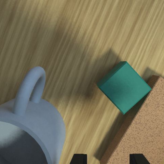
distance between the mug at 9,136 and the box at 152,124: 15.4 cm
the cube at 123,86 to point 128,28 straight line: 7.0 cm
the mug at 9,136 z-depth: 23.5 cm
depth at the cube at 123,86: 19.6 cm
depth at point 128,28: 22.6 cm
